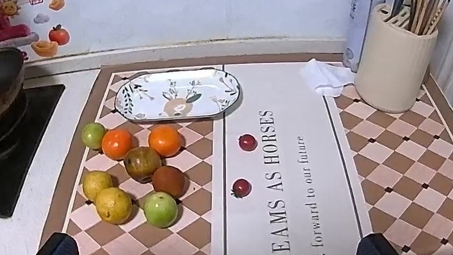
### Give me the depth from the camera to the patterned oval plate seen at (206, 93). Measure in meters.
0.738

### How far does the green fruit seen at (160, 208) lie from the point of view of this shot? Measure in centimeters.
50.8

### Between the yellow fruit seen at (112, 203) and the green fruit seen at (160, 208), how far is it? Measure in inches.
3.2

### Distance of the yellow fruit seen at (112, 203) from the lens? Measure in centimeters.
51.1

